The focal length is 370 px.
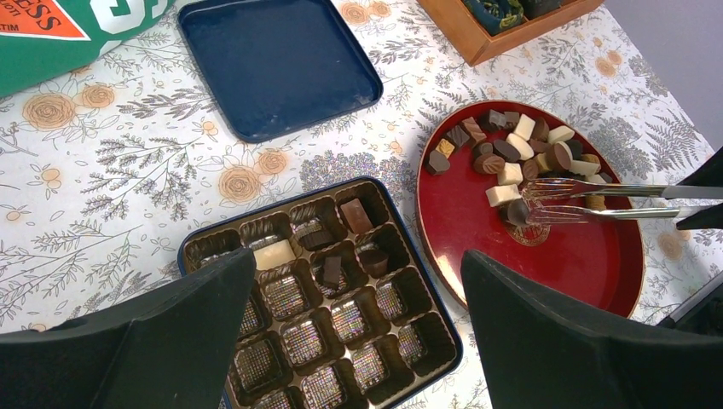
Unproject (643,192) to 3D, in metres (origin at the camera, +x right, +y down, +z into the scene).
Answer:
(0.301, -0.018, 0.390)

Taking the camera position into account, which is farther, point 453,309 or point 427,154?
point 427,154

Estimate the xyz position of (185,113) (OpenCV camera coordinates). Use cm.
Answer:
(-18.0, -9.6, 36.9)

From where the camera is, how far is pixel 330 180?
1.272 feet

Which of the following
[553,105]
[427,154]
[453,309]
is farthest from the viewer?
[553,105]

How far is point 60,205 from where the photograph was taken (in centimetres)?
30.9

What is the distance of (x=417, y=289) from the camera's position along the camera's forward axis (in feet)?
1.078

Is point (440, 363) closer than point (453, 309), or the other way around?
point (440, 363)

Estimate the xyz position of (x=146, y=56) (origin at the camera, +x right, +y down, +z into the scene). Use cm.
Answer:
(-22.7, -15.9, 38.0)

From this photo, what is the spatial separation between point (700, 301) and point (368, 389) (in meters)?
0.463

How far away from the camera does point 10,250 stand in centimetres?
28.8

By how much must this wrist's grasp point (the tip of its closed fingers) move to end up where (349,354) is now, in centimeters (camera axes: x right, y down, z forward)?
(-0.9, 9.5, 13.6)

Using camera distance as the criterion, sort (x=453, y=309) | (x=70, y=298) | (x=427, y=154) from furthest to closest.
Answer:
(x=427, y=154), (x=453, y=309), (x=70, y=298)

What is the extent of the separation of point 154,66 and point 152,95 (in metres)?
0.037

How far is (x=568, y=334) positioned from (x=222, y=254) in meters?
0.302

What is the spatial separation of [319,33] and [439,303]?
35.1 centimetres

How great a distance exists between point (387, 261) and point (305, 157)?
140mm

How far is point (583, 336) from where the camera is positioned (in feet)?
0.223

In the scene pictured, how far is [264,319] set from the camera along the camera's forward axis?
308 mm

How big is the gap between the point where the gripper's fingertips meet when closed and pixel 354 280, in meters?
0.190

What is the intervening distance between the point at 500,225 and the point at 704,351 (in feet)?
1.303

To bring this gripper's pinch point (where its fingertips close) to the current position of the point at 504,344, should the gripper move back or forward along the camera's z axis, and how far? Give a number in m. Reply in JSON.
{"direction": "back", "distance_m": 0.044}

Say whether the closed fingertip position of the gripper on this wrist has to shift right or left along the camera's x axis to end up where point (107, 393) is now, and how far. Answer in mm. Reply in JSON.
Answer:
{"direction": "left", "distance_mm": 43}

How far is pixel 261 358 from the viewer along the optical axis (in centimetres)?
30.4

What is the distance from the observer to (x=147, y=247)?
0.316 m

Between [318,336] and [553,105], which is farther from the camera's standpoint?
[553,105]

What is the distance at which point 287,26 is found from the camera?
0.443 metres
